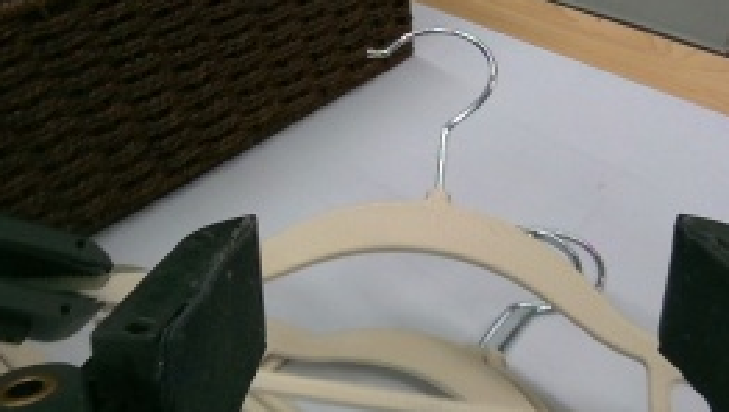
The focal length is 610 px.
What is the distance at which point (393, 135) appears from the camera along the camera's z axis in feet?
1.217

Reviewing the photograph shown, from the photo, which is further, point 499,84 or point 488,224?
point 499,84

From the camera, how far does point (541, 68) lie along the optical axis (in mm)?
403

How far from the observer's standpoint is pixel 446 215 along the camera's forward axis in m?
0.202

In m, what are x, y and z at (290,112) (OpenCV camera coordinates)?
(-0.045, -0.058, 0.382)

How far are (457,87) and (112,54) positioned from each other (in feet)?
0.678

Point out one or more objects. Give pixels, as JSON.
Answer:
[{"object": "top hanger", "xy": [435, 229]}]

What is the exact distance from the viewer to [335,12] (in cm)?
37.2

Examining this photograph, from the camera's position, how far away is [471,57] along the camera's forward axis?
42.5cm

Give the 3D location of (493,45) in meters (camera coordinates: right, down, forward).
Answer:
(0.094, -0.115, 0.431)

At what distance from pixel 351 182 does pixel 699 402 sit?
0.668ft

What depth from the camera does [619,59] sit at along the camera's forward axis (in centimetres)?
43.2

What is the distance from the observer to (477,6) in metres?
0.513

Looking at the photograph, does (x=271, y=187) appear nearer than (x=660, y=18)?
Yes

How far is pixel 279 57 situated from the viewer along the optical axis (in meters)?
0.359

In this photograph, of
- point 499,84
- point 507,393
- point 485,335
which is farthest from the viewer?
point 499,84

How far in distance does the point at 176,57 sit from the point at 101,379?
0.914ft

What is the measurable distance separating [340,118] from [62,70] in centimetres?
16.0
